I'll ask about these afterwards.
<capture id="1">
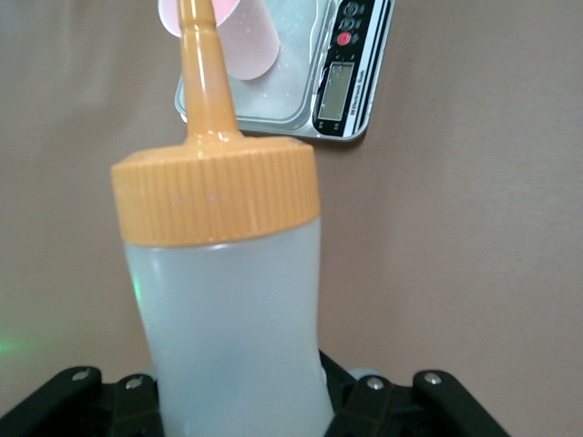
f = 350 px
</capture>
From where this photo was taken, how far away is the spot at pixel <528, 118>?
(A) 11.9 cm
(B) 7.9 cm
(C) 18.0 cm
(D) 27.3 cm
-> (D) 27.3 cm
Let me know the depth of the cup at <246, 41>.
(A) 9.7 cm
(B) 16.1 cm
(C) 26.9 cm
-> (C) 26.9 cm
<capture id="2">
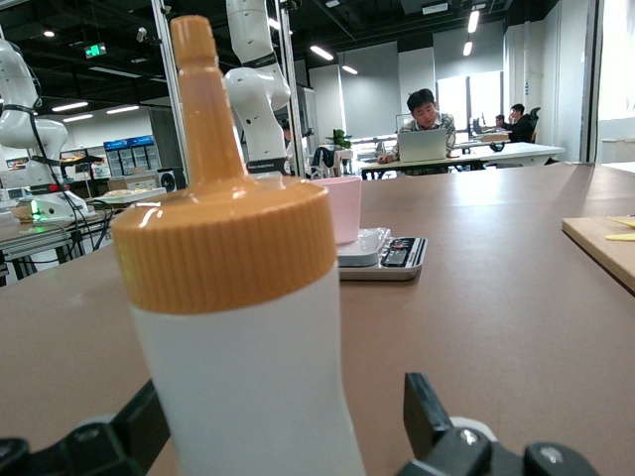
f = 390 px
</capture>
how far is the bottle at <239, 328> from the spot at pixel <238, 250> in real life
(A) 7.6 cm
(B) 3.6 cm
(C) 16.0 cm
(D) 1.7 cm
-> (D) 1.7 cm
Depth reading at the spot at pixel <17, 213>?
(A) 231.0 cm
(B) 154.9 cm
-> (B) 154.9 cm
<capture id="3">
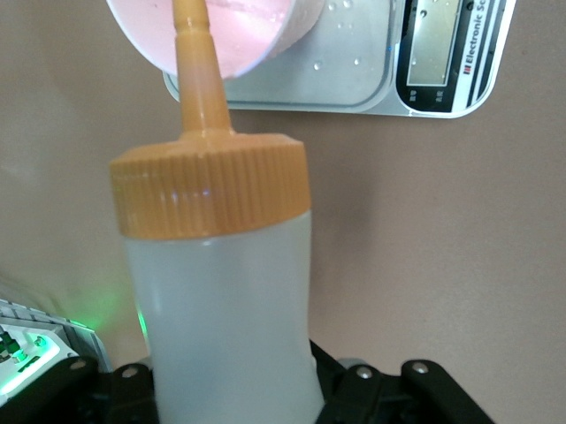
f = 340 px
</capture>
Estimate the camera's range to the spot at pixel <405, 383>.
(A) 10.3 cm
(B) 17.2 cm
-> (A) 10.3 cm
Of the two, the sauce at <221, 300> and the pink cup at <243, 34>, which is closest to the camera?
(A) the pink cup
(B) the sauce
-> (B) the sauce
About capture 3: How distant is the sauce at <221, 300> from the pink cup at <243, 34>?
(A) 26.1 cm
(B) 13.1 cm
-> (B) 13.1 cm
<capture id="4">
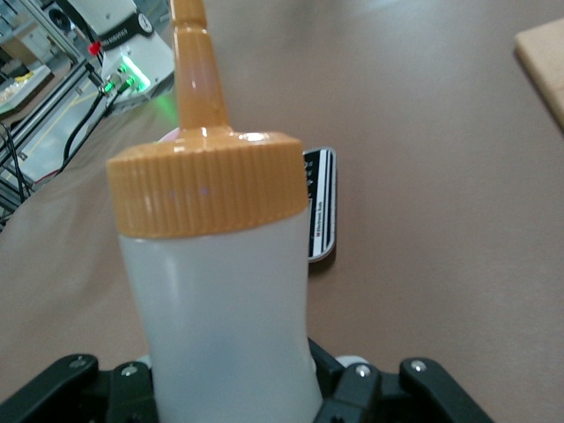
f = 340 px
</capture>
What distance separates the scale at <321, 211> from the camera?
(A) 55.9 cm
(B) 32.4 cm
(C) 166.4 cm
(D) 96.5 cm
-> (B) 32.4 cm
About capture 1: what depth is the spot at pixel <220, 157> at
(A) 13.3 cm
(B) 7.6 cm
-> (B) 7.6 cm
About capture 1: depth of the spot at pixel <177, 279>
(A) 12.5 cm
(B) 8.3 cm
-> (B) 8.3 cm
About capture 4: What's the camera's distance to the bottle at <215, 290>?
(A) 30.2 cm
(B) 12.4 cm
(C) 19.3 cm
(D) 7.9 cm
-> (D) 7.9 cm
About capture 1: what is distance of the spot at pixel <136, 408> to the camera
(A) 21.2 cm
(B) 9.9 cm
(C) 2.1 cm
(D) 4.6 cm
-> (B) 9.9 cm
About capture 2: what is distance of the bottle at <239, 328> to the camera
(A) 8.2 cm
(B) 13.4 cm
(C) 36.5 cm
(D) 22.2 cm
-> (A) 8.2 cm
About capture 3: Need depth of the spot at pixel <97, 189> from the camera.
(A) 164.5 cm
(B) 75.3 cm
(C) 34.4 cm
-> (C) 34.4 cm
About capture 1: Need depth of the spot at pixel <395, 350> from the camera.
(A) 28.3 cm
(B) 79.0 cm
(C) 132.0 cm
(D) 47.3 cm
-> (A) 28.3 cm
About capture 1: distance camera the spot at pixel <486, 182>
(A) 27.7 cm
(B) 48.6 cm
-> (A) 27.7 cm
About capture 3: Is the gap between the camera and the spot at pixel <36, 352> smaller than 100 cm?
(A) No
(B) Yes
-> (B) Yes
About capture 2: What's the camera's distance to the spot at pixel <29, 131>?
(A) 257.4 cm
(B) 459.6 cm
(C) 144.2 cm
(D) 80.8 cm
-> (C) 144.2 cm
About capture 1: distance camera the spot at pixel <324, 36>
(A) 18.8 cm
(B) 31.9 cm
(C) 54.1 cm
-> (B) 31.9 cm
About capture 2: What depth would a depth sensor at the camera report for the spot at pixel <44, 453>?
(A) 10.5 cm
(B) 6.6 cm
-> (A) 10.5 cm
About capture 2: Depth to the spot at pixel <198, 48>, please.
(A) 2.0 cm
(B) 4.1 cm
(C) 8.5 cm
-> (C) 8.5 cm
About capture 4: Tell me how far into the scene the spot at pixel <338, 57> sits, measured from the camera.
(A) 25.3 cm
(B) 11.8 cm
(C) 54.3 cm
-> (C) 54.3 cm
